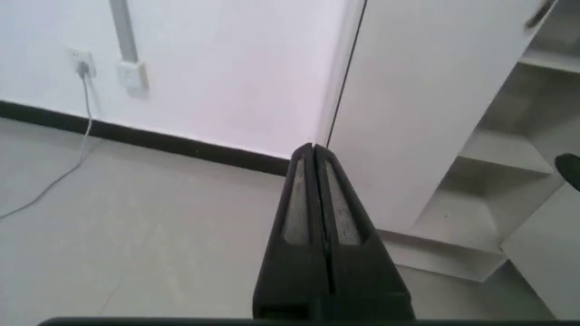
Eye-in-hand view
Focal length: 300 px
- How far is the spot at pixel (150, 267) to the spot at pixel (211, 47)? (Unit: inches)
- That's roughly 19.3 inches.
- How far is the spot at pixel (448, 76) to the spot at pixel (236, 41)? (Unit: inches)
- That's roughly 17.3 inches.
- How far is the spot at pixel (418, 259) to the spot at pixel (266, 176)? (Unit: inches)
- That's roughly 17.2 inches.
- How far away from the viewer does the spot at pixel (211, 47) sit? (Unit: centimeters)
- About 66.4 centimeters.
